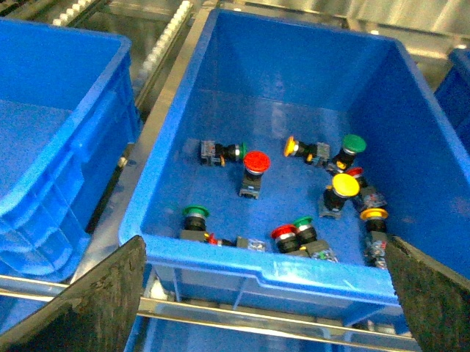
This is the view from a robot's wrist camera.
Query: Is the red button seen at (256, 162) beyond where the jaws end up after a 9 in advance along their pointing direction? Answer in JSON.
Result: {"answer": true}
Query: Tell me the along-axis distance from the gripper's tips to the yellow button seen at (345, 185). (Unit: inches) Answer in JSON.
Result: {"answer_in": 10.8}
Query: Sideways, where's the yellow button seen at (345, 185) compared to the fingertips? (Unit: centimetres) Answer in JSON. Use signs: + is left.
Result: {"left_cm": -14.6}
